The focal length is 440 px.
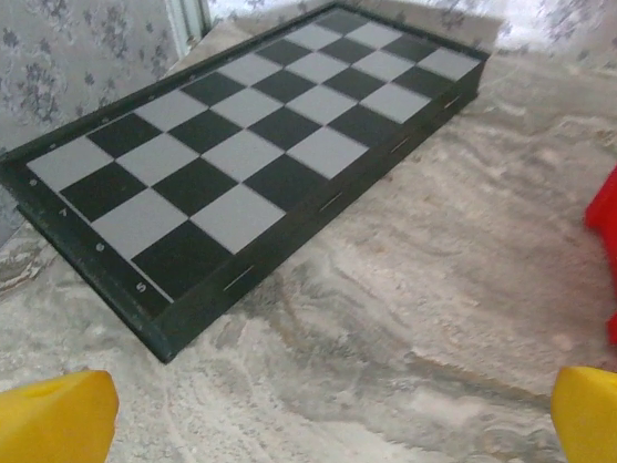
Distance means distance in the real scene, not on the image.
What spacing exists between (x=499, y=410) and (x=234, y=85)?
0.292 meters

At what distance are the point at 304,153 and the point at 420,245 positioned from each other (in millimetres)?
99

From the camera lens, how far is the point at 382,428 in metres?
0.213

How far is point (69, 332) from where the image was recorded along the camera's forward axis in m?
0.253

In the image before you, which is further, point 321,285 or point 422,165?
point 422,165

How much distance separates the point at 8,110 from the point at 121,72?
14.4 centimetres

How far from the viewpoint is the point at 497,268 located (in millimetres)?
275

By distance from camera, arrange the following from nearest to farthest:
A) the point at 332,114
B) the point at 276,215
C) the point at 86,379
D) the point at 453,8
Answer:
the point at 86,379 < the point at 276,215 < the point at 332,114 < the point at 453,8

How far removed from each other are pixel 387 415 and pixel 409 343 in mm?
43

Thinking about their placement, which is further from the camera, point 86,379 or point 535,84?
point 535,84

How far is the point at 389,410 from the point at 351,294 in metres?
0.072

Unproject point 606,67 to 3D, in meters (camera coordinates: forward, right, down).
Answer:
(0.441, 0.314, -0.174)

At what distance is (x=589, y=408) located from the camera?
78 mm

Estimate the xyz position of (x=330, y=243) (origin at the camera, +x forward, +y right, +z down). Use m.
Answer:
(0.292, 0.015, 0.008)

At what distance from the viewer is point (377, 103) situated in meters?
0.329

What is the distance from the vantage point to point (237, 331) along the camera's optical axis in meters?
0.251

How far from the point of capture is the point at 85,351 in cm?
24.5

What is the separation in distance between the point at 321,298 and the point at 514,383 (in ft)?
0.380

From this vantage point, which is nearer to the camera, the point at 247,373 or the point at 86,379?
the point at 86,379

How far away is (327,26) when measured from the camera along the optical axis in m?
0.417

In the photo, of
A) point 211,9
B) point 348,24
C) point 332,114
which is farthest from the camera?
point 211,9

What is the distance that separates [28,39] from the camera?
0.344 m

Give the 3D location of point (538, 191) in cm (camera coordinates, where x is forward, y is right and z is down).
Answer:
(32.1, 17.4, -3.1)
